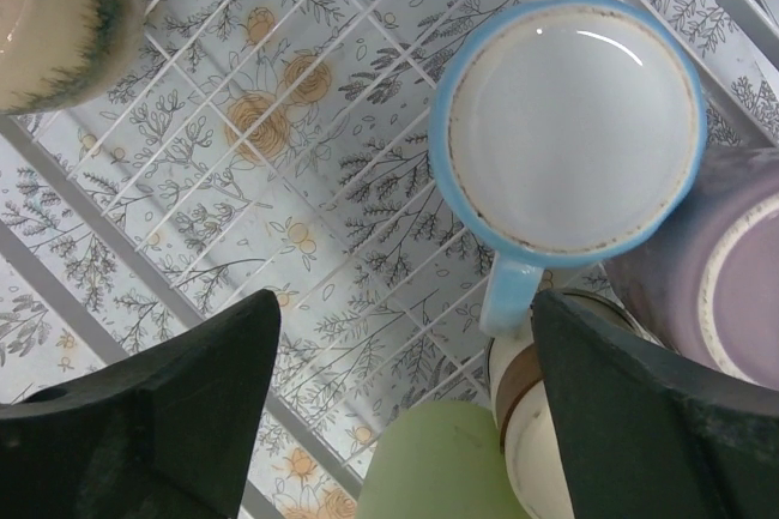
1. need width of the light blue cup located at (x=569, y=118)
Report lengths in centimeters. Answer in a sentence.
Side to side, the width of the light blue cup located at (x=569, y=118) is about 7.9 centimeters.
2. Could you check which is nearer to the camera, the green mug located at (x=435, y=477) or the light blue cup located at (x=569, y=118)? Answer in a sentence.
Of the two, the green mug located at (x=435, y=477) and the light blue cup located at (x=569, y=118), the one nearest the camera is the light blue cup.
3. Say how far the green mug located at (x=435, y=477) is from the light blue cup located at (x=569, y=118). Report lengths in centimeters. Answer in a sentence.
The green mug located at (x=435, y=477) and the light blue cup located at (x=569, y=118) are 14.6 centimeters apart.
